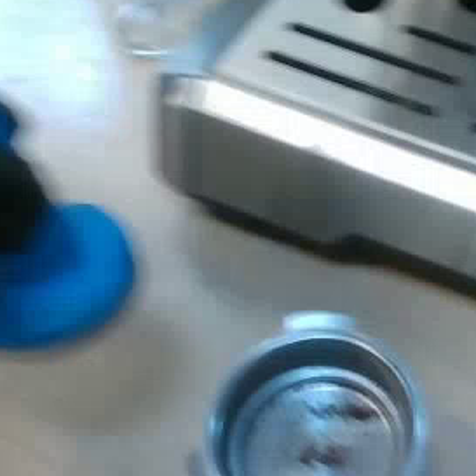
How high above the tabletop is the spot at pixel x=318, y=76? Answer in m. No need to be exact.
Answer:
0.05 m
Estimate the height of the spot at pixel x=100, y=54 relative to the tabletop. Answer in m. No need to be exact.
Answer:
0.00 m
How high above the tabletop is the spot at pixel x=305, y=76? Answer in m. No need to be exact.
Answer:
0.06 m
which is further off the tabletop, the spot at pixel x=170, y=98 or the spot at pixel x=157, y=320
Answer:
the spot at pixel x=170, y=98
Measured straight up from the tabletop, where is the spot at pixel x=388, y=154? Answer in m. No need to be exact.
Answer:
0.05 m
